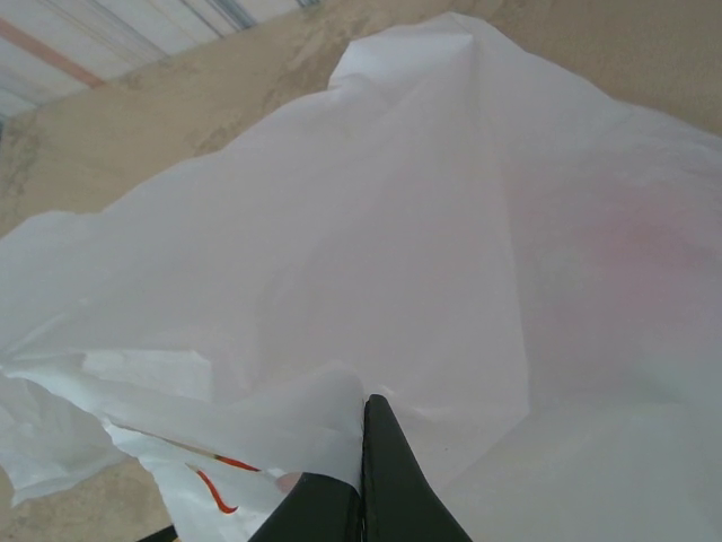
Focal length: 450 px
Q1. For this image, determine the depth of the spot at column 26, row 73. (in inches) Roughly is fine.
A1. 23 in

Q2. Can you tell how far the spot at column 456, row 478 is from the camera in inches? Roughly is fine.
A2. 12 in

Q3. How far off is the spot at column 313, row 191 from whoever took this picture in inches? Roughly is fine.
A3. 15 in

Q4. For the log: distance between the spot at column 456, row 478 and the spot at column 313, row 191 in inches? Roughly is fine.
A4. 10 in

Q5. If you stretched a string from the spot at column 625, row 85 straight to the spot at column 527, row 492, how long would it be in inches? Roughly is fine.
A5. 11 in

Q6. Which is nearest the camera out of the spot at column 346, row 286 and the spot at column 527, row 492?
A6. the spot at column 527, row 492

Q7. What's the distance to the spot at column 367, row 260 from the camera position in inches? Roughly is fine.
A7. 14 in

